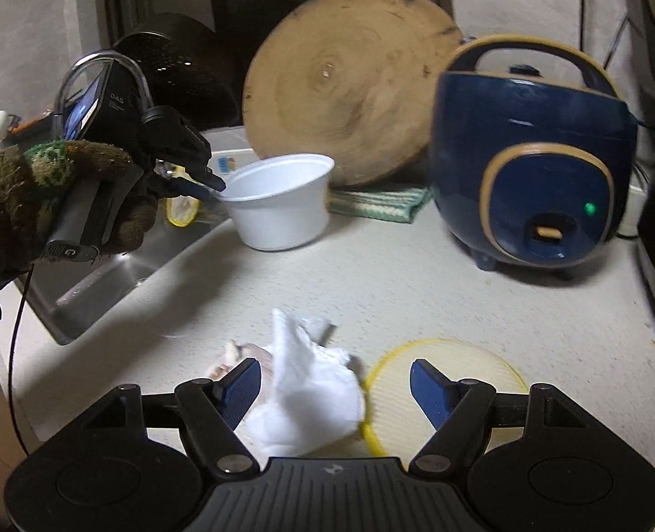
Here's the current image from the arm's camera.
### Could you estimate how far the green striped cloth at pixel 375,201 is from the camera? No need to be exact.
18 inches or so.

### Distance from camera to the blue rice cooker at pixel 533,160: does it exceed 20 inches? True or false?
False

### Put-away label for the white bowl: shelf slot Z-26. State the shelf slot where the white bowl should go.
The white bowl should go in shelf slot Z-26.

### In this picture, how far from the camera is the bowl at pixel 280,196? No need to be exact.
Its depth is about 13 inches.

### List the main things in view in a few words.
Rice cooker, white bowl, wooden round, cloths, sink, grippers

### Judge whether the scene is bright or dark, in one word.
Bright

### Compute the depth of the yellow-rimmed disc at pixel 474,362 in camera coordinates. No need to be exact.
I'd say 9 inches.

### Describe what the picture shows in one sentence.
A kitchen counter by a sink holds a blue rice cooker, a wooden round, a crumpled white cloth and a yellow-rimmed disc, while a gripper held by a gloved hand reaches to a white bowl.

